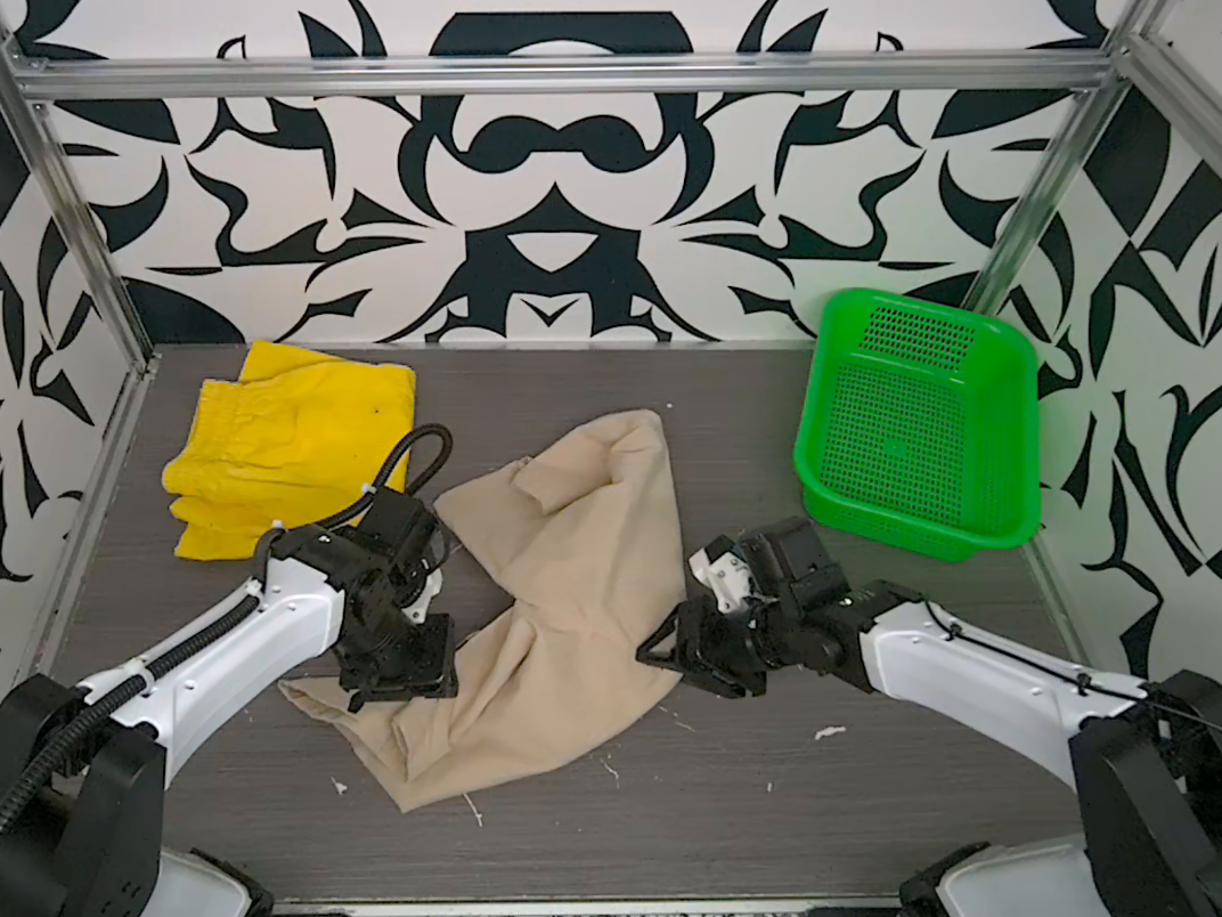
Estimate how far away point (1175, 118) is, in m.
0.855
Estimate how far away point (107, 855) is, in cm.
42.9
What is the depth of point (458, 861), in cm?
81.3
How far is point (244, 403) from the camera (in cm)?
111.1
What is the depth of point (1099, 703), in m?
0.486
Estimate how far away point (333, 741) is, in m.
0.883
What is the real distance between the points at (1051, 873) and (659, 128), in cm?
82.9
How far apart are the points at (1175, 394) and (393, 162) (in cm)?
89.6
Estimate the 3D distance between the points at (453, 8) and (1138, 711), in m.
0.852
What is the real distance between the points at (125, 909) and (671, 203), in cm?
95.1
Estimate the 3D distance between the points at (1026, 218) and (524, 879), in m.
0.996
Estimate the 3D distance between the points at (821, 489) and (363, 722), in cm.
55.9
